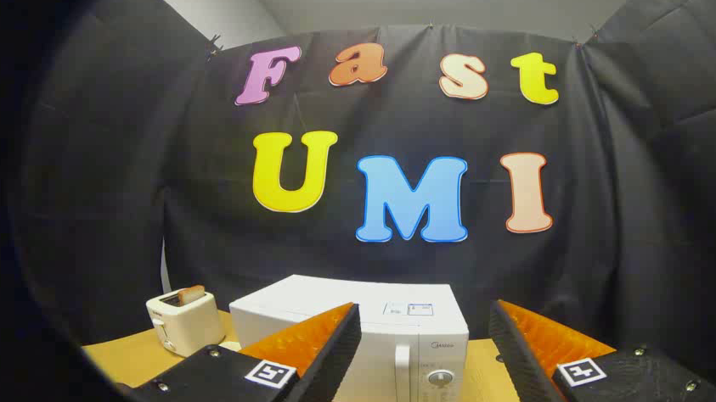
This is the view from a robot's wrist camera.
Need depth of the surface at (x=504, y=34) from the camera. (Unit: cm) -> approximately 83.2 centimetres
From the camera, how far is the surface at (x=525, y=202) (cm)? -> approximately 72.8 centimetres
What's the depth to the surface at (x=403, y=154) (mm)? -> approximately 849 millimetres
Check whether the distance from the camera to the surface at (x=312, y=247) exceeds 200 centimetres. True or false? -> false
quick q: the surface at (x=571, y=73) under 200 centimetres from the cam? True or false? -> true
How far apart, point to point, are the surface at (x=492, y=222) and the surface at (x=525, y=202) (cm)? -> approximately 12.8 centimetres
